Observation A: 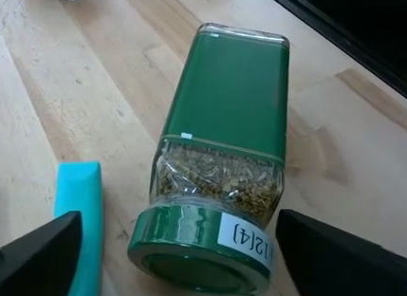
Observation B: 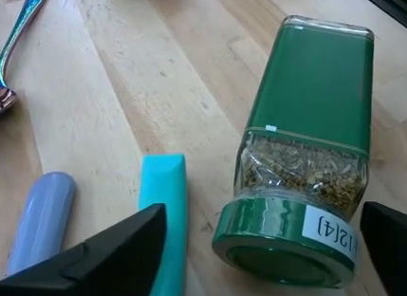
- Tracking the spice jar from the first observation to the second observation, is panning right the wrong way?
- no
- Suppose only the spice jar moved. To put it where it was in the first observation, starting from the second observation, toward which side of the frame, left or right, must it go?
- left
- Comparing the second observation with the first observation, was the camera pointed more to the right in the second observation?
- no
